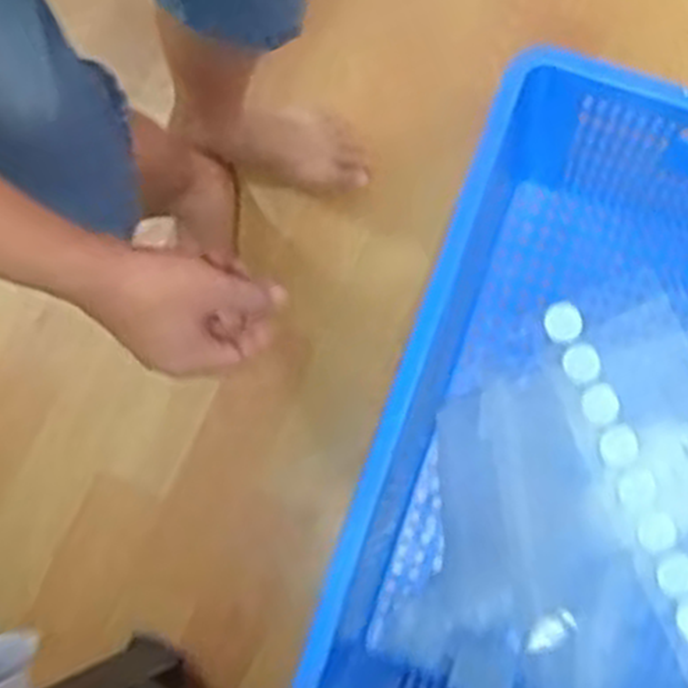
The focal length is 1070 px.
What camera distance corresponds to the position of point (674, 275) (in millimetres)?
1216

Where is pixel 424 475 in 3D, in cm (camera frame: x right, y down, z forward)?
(9.3, 14.8, 123.1)

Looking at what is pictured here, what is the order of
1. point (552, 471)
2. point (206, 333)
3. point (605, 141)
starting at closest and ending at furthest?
1. point (206, 333)
2. point (605, 141)
3. point (552, 471)

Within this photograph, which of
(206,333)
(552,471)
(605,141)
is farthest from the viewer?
(552,471)

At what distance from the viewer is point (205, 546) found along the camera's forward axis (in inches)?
49.39

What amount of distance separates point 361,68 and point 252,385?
40.0 centimetres

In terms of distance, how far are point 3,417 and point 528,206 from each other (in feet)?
2.142

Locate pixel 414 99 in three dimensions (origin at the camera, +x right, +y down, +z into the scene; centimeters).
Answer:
(8.6, -29.8, 129.3)

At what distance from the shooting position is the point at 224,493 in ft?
4.151

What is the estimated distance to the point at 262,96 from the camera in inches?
49.72

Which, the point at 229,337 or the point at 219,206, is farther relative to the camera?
the point at 219,206

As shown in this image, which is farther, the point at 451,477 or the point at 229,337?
the point at 451,477

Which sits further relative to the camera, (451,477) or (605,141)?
(451,477)

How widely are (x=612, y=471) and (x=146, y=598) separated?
1.750 ft

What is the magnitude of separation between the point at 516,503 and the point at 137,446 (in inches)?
17.28

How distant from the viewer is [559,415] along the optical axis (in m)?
1.206

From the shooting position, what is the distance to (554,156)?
112.6 cm

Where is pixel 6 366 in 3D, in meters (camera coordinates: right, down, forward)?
(-0.383, 0.023, 1.307)

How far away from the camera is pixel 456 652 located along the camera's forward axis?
1180 millimetres

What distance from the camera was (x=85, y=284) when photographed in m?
0.609

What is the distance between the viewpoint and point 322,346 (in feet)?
4.172

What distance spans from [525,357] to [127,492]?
0.478 metres

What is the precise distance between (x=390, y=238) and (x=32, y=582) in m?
0.548
